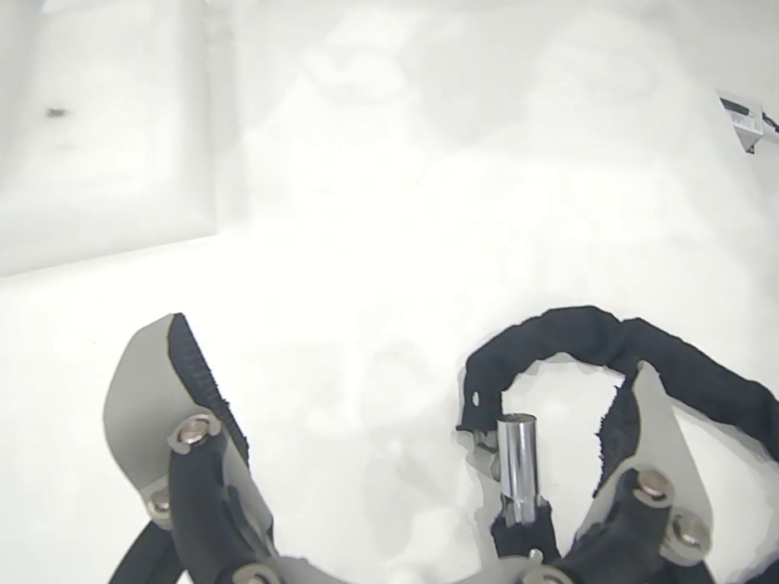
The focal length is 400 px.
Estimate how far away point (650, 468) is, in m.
0.085
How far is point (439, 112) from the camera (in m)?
0.298
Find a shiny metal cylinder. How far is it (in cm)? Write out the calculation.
Location: (518, 461)
Edges: (516, 413), (520, 522)
Span in pixels = √((520 - 516)² + (522 - 413)²) = 109 px
Actual span ≈ 4.9 cm
Distance = focal length × actual span / span in pixels = 400 × 4.9 / 109 = 18.0 cm
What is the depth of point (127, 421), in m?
0.086
